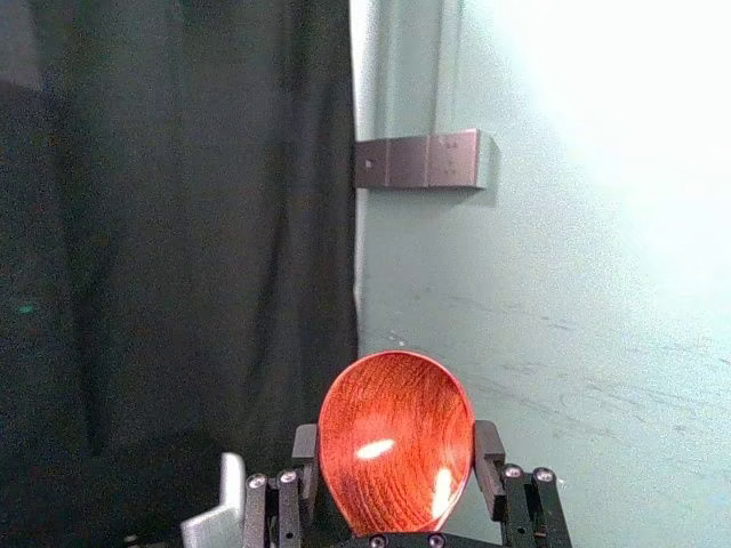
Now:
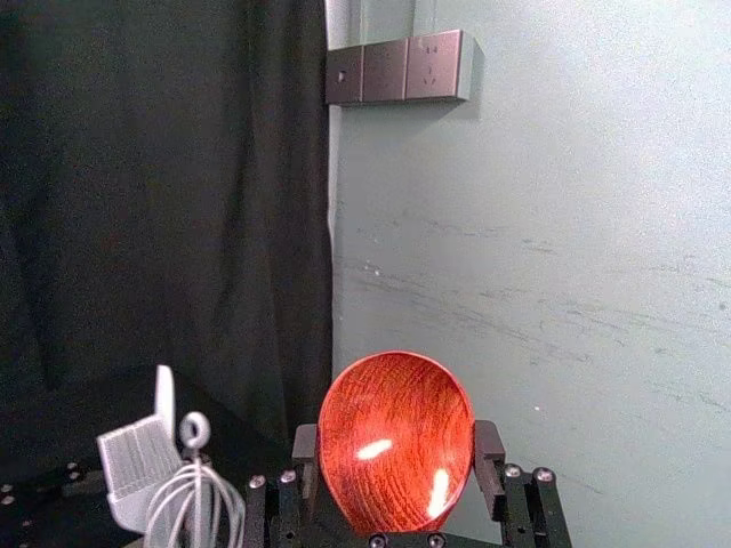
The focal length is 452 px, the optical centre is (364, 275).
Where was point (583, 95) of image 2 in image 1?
[591, 188]
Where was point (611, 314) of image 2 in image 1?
[629, 390]
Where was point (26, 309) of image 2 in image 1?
[79, 379]
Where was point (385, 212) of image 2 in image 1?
[409, 286]
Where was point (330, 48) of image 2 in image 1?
[359, 140]
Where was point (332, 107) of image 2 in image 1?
[360, 190]
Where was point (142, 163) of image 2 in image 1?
[188, 244]
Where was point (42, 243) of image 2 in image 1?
[98, 318]
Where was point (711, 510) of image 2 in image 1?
out of view
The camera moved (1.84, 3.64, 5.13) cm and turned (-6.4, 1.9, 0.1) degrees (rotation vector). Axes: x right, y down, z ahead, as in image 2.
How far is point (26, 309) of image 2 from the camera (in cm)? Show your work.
Same point in image 1: (79, 379)
Lens distortion: small
Without the rotation = (79, 379) rotated by (6.4, -1.9, -0.1) degrees = (64, 329)
Parallax in x = 64 - 26 = 38 px
Pixels from centre = 64 - 364 = -300 px
Depth = (focal length × move right - pixels from centre × move ahead) / parallax = (452 × 1.84 - (-300) × 5.13) / 38 = (831.68 - (-1539)) / 38 = 2370.68 / 38 = 62.4 cm
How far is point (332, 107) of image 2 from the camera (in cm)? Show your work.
Same point in image 1: (360, 190)
Lens distortion: small
Without the rotation = (360, 190) rotated by (6.4, -1.9, -0.1) degrees = (344, 136)
Parallax in y = 136 - 107 = 29 px
Pixels from centre = 136 - 275 = -139 px
Depth = (focal length × move down - pixels from centre × move ahead) / parallax = (452 × 3.64 - (-139) × 5.13) / 29 = (1645.28 - (-713.07)) / 29 = 2358.35 / 29 = 81.3 cm
